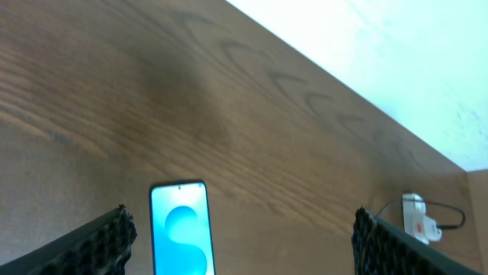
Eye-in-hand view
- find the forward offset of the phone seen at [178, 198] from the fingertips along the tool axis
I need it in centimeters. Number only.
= 18.2
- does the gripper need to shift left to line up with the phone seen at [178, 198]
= Yes
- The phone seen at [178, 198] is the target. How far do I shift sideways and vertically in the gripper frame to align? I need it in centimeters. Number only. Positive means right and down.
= -8.7, 14.0
